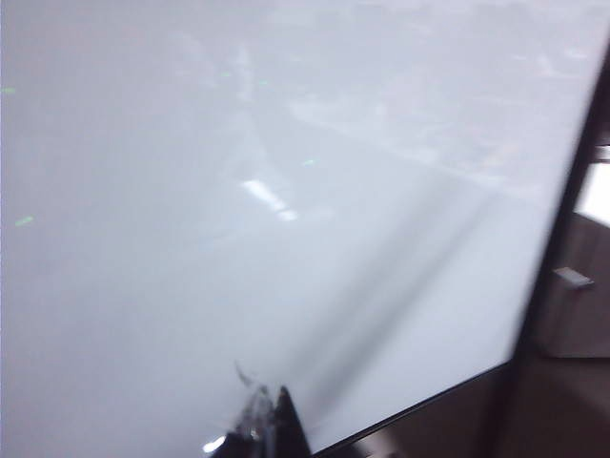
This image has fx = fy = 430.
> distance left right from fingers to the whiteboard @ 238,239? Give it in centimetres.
Something like 6.2 cm to the left.
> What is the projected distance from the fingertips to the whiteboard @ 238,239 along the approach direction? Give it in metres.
Still 0.279 m.
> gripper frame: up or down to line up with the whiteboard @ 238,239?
Shift down.
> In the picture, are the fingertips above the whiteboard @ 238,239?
No.
